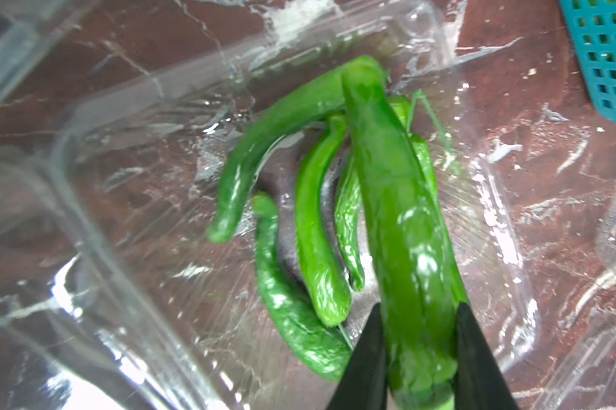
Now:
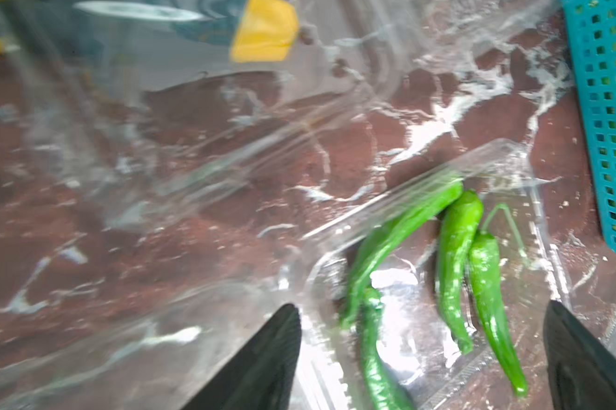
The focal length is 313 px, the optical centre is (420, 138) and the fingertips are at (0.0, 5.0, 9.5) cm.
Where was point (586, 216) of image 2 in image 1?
[567, 82]
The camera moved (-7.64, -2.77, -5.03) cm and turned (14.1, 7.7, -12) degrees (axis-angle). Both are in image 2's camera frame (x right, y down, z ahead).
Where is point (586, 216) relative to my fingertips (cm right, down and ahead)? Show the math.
Match in image 1: (567, 82)
Lens distortion: small
Corrected for the turn = (567, 82) rotated by (-14.1, -7.7, 12) degrees = (518, 186)
Shift in x = 518 - 586 = -68 px
Pixels from centre = 518 - 420 = 98 px
Depth = (focal length × move right - pixels from centre × move ahead) / shift = (313 × (-7.64) - 98 × (-5.03)) / (-68) = (-2391.32 - (-492.94)) / (-68) = -1898.38 / (-68) = 27.9 cm
Right of the camera ≈ 14.9 cm
Down from the camera ≈ 6.5 cm
From the fingertips = (right, down, depth) - fingertips = (14.9, 6.5, 27.9) - (0.0, 5.0, 9.5) = (14.9, 1.5, 18.4) cm
Would closing now pinch that exact spot? no
